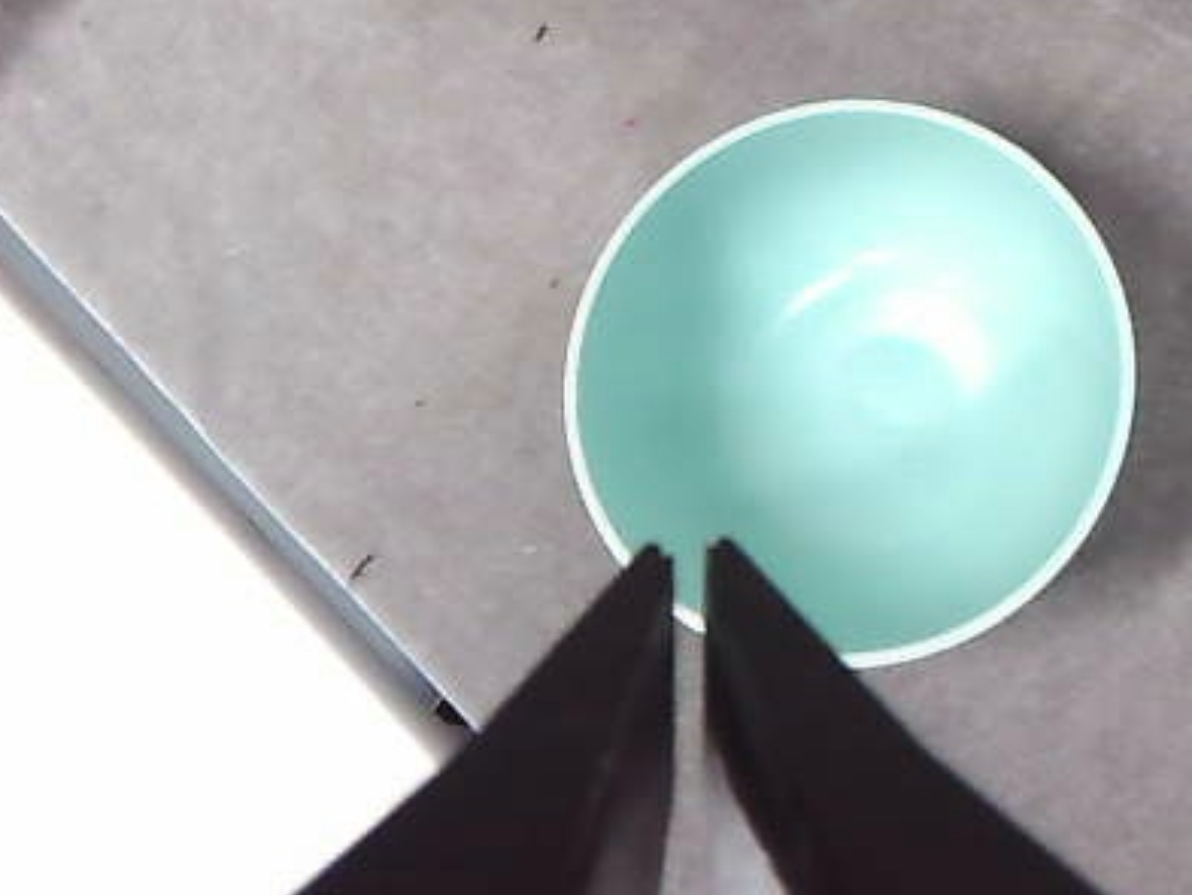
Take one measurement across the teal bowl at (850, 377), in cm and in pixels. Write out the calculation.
Actual span ≈ 11.8 cm
Edges: (576, 309), (1126, 447)
Span in pixels = √((1126 - 576)² + (447 - 309)²) = 567 px
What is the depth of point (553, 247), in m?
0.377
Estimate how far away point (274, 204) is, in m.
0.413
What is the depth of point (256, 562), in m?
0.381
